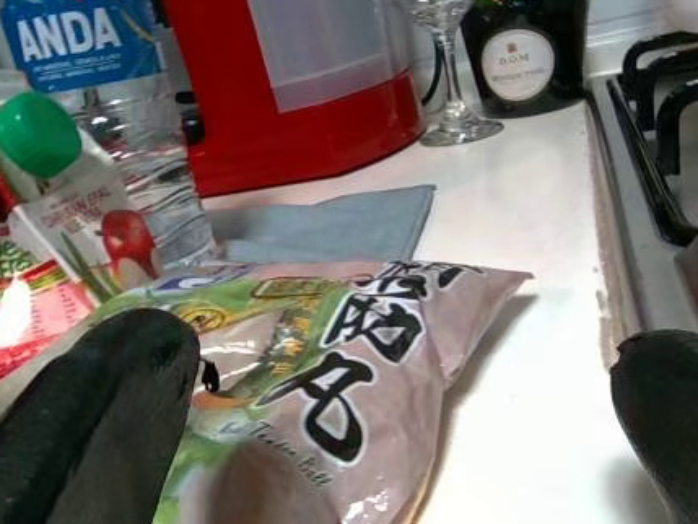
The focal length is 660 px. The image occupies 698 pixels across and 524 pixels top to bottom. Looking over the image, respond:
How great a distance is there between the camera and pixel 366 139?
471mm

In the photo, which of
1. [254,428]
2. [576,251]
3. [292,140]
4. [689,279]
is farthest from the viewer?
[292,140]

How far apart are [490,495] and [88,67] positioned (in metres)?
0.222

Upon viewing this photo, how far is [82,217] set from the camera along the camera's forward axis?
9.33 inches

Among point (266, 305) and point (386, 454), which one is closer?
point (386, 454)

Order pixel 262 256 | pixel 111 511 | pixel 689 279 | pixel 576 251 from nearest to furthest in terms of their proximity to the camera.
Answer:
pixel 111 511 < pixel 689 279 < pixel 576 251 < pixel 262 256

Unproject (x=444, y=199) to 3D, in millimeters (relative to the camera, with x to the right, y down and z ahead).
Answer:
(52, -34, 357)

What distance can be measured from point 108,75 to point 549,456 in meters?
0.220

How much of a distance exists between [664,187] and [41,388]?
0.790 ft

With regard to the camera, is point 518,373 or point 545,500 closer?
point 545,500

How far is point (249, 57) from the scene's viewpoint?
448mm

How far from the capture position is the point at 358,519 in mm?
127

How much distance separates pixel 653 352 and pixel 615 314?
0.111 meters

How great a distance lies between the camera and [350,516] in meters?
0.126

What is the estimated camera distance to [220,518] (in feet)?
0.393

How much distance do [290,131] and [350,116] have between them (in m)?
0.043

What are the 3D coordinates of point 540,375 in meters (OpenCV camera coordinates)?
(0.052, 0.031, 0.177)

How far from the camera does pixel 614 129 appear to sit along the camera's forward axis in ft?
1.237

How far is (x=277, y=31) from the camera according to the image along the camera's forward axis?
440 millimetres

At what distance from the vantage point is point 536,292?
22.3 centimetres

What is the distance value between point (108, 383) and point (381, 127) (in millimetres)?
425

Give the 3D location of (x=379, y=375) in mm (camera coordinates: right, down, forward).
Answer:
(7, 26, 150)

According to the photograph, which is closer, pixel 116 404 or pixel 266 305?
pixel 116 404
